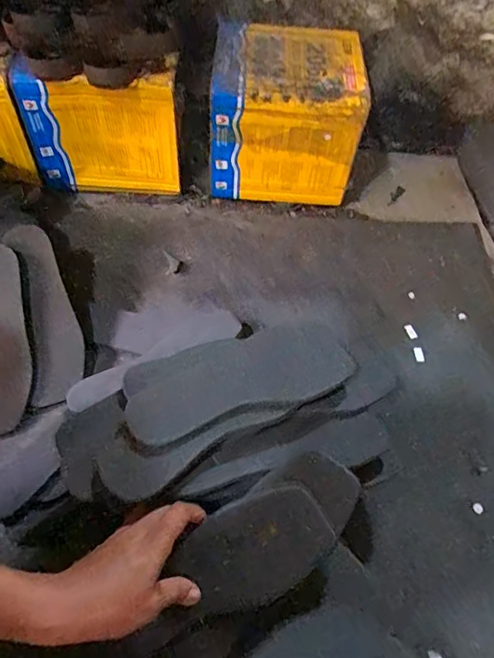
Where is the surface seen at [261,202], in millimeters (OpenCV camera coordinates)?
(29, -248, 939)

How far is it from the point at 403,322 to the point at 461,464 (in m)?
0.242

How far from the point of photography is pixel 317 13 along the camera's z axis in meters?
0.894

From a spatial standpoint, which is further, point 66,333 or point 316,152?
point 316,152

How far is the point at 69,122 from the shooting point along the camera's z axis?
80.6 centimetres

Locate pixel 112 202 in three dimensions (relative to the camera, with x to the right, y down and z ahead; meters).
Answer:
(-0.261, -0.245, 0.931)

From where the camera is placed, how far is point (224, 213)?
0.891 metres

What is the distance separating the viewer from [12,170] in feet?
2.801

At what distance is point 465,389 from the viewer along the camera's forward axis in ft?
2.366

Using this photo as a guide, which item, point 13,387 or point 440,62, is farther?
point 440,62

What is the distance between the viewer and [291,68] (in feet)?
2.635

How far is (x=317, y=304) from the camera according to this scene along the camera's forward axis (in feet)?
2.533

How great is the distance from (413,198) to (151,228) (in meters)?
0.523

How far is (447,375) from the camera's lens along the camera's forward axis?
2.415 ft

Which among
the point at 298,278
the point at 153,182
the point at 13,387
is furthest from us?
the point at 153,182

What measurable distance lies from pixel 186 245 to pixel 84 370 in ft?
0.933

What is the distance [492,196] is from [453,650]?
0.796 m

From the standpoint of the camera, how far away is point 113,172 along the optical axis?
889 mm

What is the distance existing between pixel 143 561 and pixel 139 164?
70.0 cm

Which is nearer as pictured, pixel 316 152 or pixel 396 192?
pixel 316 152

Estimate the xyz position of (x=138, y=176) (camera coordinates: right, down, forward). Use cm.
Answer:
(-20.3, -28.5, 89.8)

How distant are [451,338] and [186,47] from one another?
753mm

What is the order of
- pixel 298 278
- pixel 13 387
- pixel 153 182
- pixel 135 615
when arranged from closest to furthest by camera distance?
pixel 135 615
pixel 13 387
pixel 298 278
pixel 153 182
